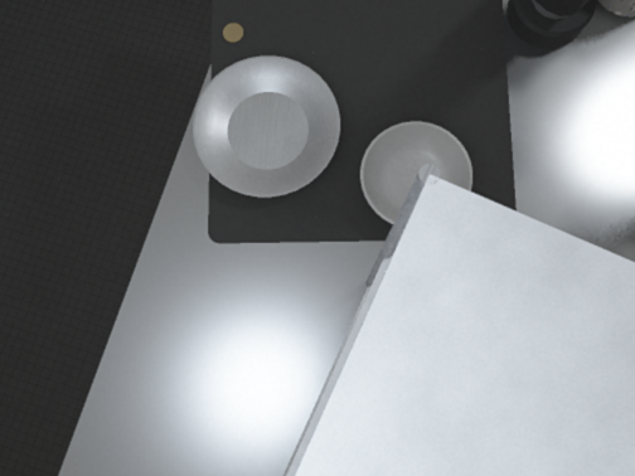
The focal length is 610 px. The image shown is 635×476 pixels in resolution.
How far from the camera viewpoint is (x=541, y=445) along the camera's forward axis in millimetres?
219

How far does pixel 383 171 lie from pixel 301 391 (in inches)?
10.01

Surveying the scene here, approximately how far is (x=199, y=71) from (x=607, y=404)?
1.275m

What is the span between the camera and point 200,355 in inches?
25.93

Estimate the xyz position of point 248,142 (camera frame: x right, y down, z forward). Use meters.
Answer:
(-0.078, -0.107, 0.693)

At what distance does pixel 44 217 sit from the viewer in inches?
51.86

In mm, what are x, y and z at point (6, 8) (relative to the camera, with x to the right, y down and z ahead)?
(-709, -525, 1404)

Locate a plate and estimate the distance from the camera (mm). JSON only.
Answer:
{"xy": [266, 126], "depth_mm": 696}

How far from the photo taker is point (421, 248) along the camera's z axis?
0.233m

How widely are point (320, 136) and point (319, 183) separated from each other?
5.2cm

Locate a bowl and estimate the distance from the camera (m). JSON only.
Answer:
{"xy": [403, 161], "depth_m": 0.684}

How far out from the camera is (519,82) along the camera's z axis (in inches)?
27.57

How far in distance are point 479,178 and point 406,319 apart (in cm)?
48.7

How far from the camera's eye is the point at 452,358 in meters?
0.225

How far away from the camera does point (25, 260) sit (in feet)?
4.273

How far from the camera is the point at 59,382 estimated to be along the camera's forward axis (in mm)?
1257
